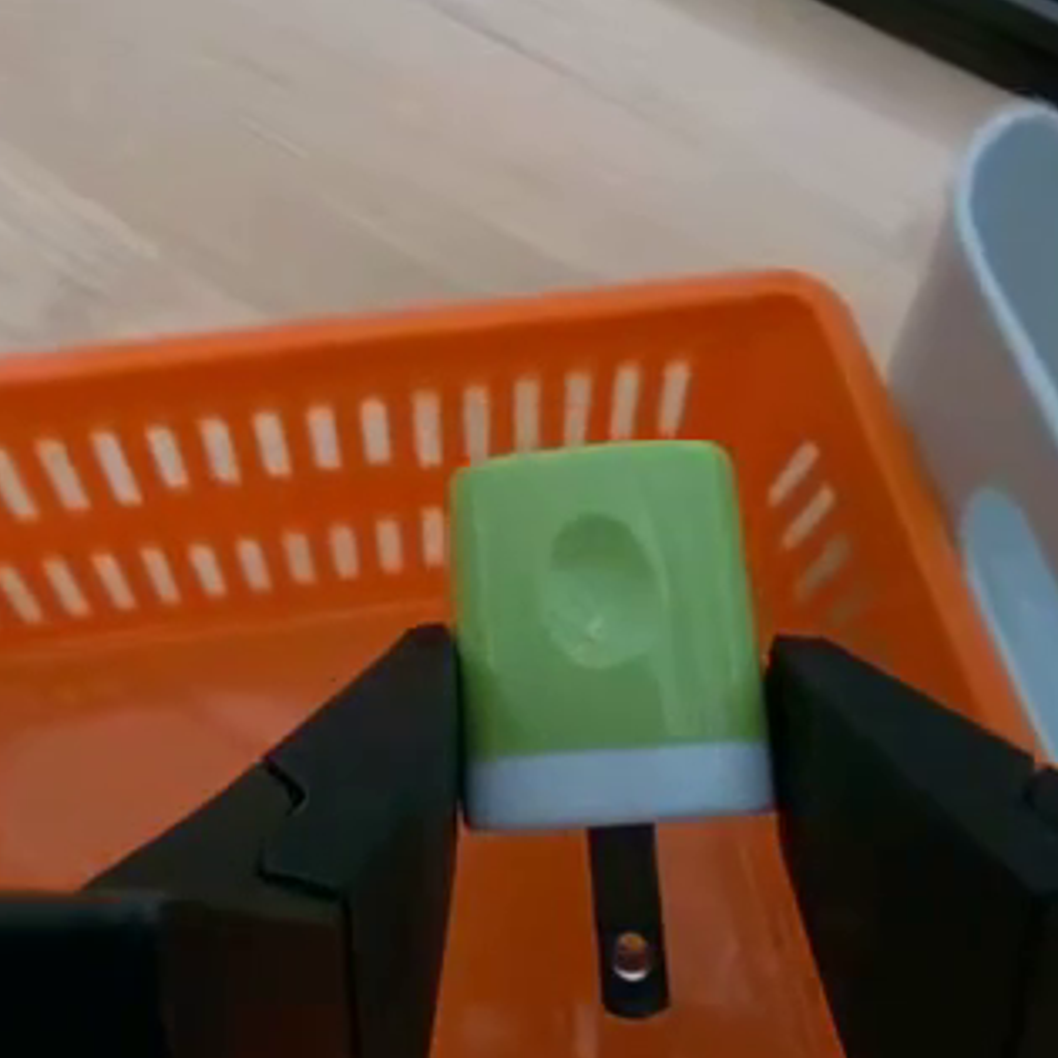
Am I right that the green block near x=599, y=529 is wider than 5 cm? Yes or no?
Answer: no
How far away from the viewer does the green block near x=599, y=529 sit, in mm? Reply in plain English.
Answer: Along the camera's viewing axis, the green block near x=599, y=529 is 103 mm out.
